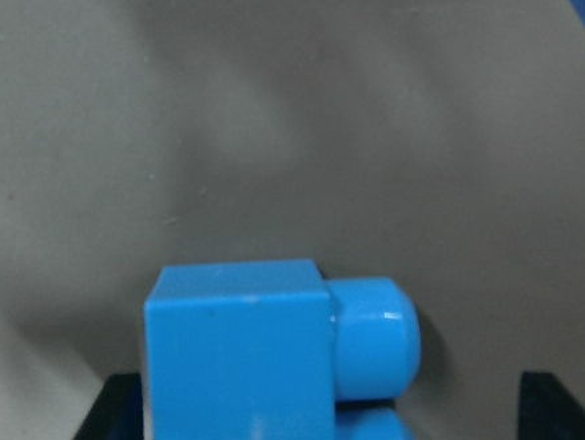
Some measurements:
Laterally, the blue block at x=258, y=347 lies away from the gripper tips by 0.018 metres left.
